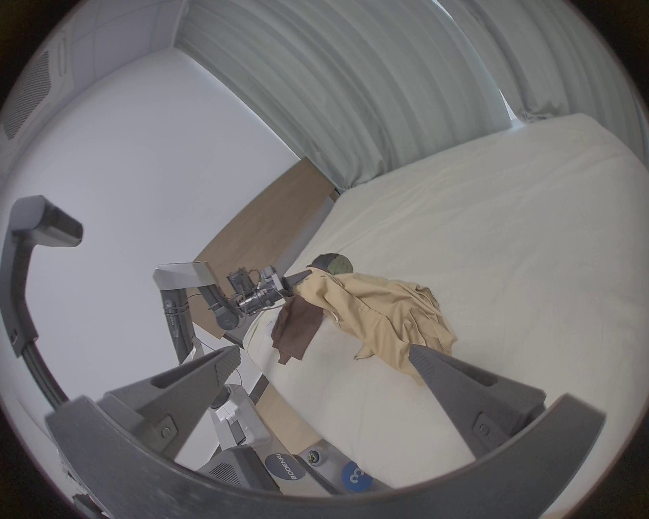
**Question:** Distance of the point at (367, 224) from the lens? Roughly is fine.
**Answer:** Approx. 86 centimeters

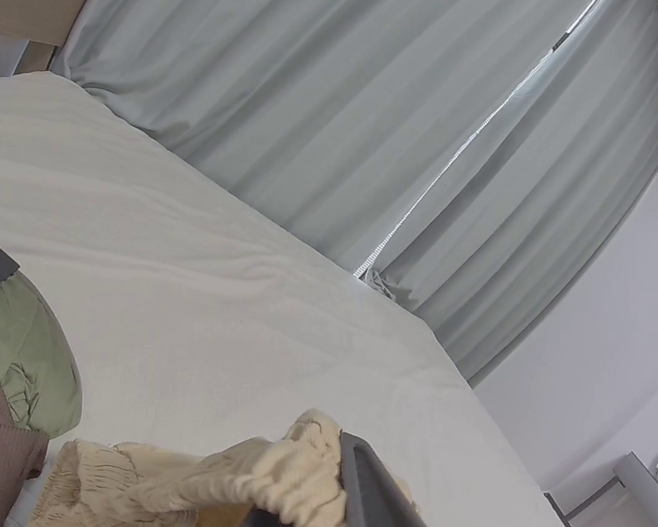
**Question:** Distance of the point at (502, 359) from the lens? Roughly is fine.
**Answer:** Approx. 200 centimeters

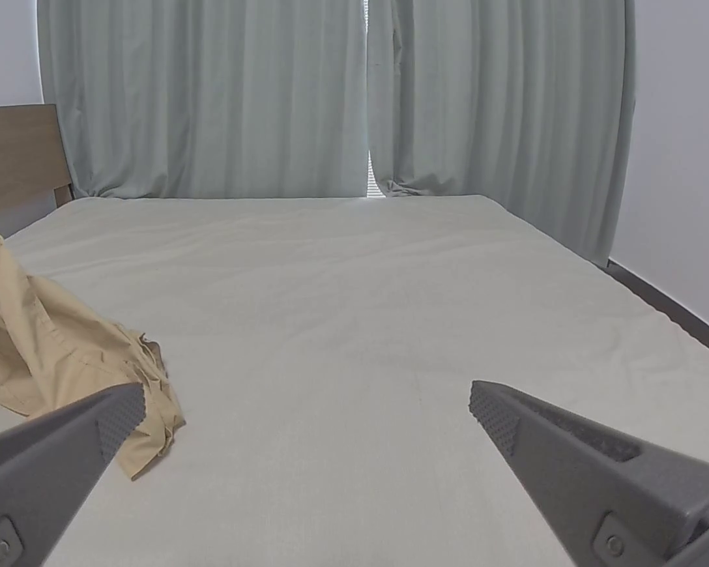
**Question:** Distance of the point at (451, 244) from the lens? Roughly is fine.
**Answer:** Approx. 99 centimeters

